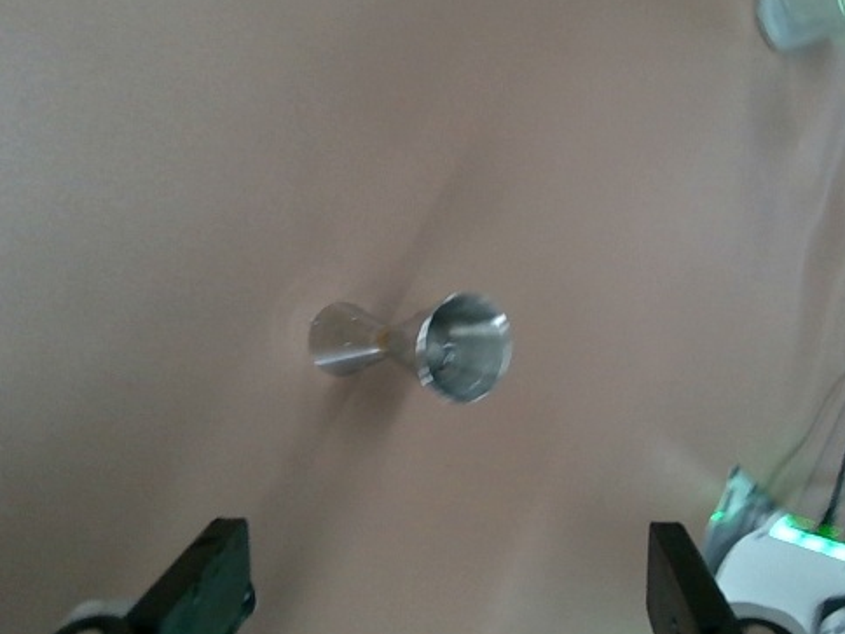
Q1. Give the distance from the end effector fingertips to the small silvery metal jigger located at (456,346). I need it in mm.
A1. The gap is 139 mm.

